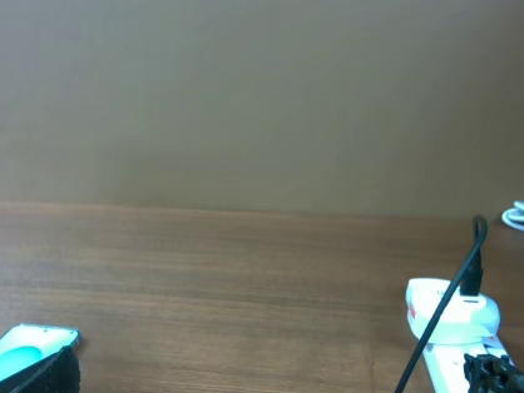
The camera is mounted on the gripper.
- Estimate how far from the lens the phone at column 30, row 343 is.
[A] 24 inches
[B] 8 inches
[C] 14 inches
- [C]
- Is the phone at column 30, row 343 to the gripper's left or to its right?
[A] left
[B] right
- [A]
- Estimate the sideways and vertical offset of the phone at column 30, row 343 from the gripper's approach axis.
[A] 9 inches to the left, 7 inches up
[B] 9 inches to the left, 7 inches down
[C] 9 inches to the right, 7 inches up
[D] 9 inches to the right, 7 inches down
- [B]
